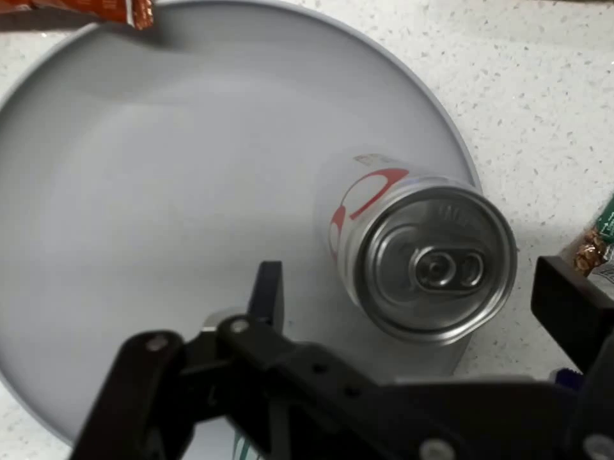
What's the minimum gripper opening that fits around the can (cm)? Leave out the unit.
=> 5.7
Which is nearest the camera out of the round grey plate and the can?
=> can
